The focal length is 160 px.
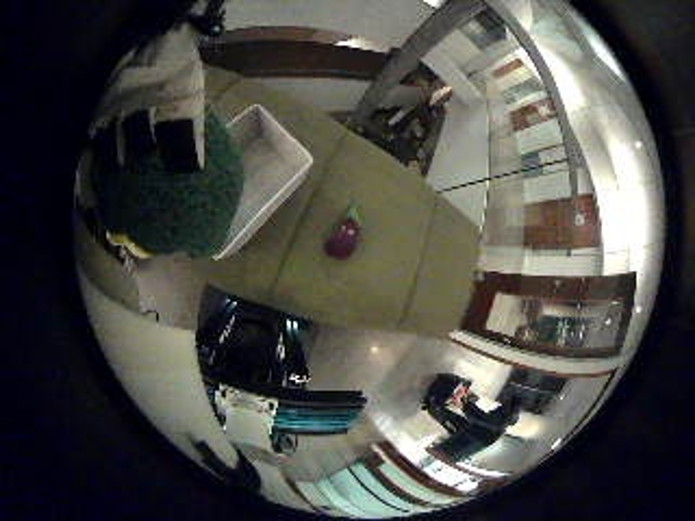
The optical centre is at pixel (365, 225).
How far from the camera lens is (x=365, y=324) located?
59.8cm

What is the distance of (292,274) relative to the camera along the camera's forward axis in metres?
0.493

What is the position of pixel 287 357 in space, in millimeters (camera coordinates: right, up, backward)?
(-265, -443, -392)

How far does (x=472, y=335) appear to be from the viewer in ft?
4.464

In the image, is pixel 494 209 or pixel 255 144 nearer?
pixel 255 144

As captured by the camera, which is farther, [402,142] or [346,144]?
[402,142]

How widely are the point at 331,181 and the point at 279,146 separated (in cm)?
21.9

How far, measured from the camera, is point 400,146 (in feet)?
17.704

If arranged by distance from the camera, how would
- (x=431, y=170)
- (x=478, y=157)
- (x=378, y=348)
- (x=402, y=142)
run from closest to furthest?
(x=378, y=348), (x=478, y=157), (x=431, y=170), (x=402, y=142)

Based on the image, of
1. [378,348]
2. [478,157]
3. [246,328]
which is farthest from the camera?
[478,157]

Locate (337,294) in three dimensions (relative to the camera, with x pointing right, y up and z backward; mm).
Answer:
(-112, -264, -557)

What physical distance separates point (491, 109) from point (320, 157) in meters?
4.792

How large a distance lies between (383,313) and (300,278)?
380 millimetres

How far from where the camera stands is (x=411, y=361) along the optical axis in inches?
48.59

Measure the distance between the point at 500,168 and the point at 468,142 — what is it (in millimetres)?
1378

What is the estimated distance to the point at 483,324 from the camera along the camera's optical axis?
138.8 centimetres

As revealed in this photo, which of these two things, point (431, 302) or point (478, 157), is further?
point (478, 157)

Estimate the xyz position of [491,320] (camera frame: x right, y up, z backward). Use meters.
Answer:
(1.437, -1.139, -1.384)

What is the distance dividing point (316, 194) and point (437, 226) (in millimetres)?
633

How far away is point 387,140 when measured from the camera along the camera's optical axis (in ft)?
17.046

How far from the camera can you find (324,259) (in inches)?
21.57

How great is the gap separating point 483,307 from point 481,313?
0.082m

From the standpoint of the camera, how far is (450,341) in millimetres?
1511
